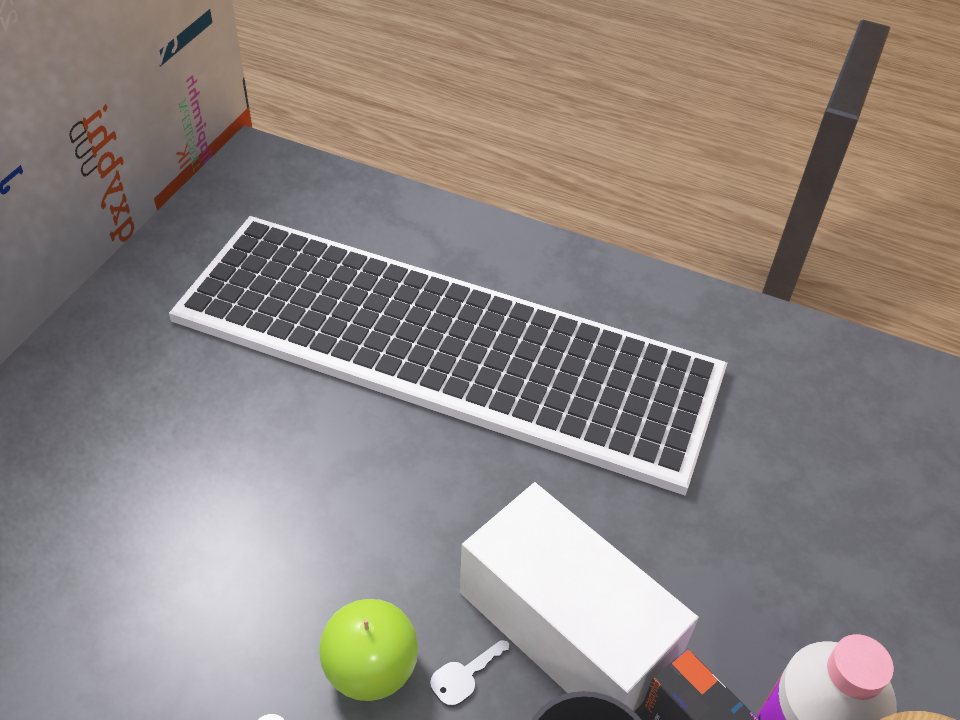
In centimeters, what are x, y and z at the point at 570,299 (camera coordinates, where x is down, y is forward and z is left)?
(-5.2, 87.5, -7.7)

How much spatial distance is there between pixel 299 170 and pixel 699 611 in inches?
21.78

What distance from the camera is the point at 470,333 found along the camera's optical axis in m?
0.825

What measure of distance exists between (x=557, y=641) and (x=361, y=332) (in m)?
0.313

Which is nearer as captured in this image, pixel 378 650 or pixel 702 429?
pixel 378 650

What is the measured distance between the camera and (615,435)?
761mm

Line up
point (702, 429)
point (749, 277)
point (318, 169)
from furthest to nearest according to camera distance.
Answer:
point (749, 277) → point (318, 169) → point (702, 429)

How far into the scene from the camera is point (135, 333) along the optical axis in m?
0.833

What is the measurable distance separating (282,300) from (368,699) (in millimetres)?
353

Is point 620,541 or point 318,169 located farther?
point 318,169

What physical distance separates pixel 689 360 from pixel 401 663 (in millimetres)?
344

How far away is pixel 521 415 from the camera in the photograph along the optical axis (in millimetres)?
770

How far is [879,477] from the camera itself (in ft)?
2.511

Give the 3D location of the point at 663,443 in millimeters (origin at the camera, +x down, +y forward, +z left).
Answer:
(62, 761, -136)

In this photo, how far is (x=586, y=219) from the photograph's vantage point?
208.5cm

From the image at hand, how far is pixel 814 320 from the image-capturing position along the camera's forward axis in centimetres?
86.9

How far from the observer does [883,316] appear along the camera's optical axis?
76.18 inches

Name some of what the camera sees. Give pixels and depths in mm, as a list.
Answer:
- keyboard (461, 350): 814 mm
- box (572, 599): 619 mm
